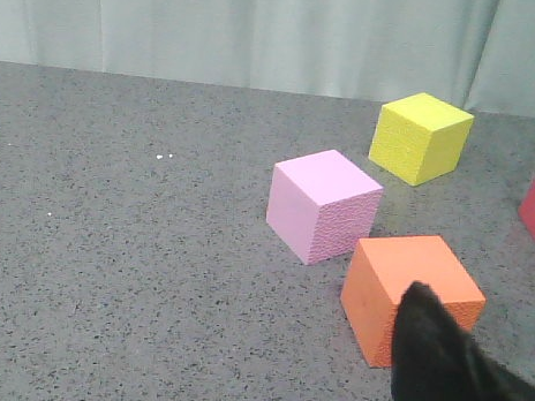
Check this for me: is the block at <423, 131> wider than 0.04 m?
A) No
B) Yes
B)
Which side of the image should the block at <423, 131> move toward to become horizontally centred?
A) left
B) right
A)
